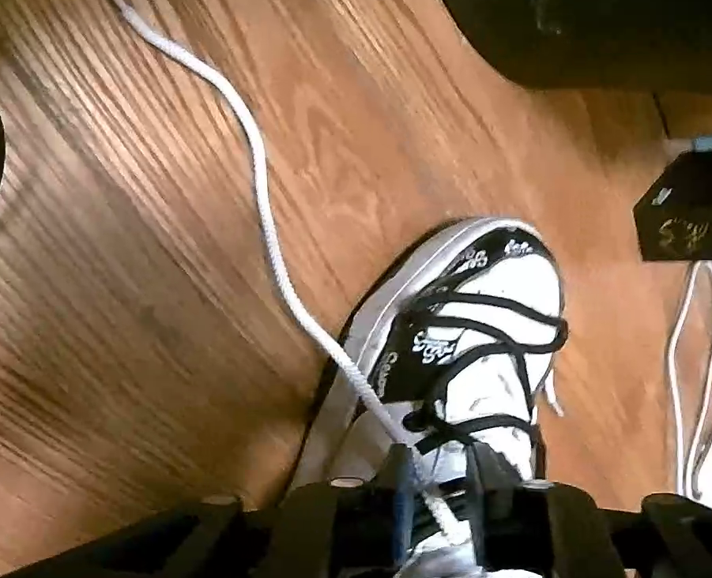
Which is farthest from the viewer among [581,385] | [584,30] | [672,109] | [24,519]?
[672,109]

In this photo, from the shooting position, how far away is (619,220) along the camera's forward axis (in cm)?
42.5

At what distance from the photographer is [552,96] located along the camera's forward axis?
358 mm

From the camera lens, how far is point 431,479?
0.567 ft

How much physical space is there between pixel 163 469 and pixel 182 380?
0.104 feet

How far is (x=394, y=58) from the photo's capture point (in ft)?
0.862

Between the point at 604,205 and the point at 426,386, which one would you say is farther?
the point at 604,205

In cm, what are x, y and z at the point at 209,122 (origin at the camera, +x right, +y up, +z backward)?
(-5.3, 5.9, -20.3)

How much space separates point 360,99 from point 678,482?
1.761 ft

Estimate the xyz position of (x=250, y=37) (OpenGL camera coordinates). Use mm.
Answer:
(-43, 96, -212)

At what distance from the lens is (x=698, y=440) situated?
0.580m

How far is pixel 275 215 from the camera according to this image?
0.224m

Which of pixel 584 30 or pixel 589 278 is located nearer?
pixel 584 30

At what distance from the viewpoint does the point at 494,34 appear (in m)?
0.282

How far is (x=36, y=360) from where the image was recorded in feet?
0.540

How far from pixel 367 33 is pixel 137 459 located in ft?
0.653

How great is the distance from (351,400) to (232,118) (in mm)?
113

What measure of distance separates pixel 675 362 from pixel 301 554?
1.784 ft

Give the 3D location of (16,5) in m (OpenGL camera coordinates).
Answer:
(-0.112, 0.091, -0.153)

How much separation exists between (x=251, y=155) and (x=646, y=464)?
0.456 m

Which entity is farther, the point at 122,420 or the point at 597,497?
the point at 597,497

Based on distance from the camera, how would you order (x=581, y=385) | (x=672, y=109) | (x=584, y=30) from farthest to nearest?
(x=672, y=109) > (x=581, y=385) > (x=584, y=30)

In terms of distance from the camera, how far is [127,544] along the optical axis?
78 mm
